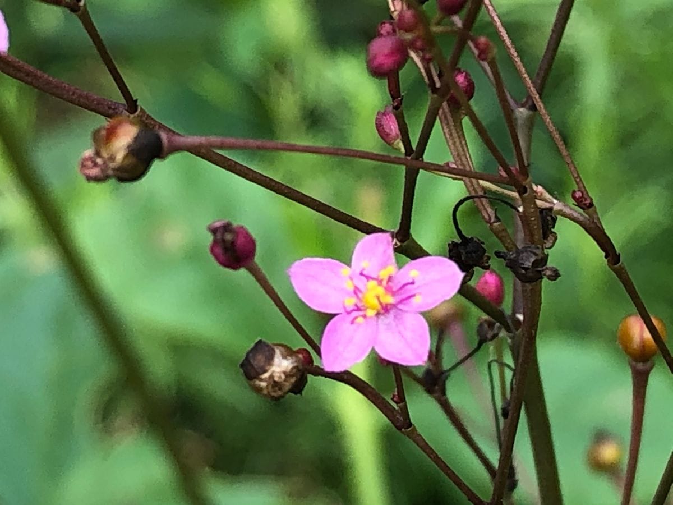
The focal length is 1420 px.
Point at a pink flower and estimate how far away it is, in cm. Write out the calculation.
Pixel: (374, 302)
Edges: (307, 304), (455, 293)
Apparent span = √((455 - 307)² + (304 - 293)²) = 148 px
Physical span ≈ 1.1 cm
Distance from the camera = focal length × physical span / apparent span = 1420 × 1.1 / 148 = 10.6 cm
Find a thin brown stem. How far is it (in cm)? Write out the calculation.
Pixel: (307, 148)
Edges: (165, 137), (507, 180)
Apparent span = √((507 - 165)² + (180 - 137)²) = 345 px
Physical span ≈ 2.2 cm
Distance from the camera = focal length × physical span / apparent span = 1420 × 2.2 / 345 = 9.1 cm
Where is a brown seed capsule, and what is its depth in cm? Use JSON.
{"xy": [273, 370], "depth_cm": 10.3}
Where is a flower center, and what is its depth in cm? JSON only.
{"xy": [370, 292], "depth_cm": 11.0}
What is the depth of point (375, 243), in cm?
10.5
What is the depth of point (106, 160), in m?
0.088
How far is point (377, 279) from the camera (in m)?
0.111
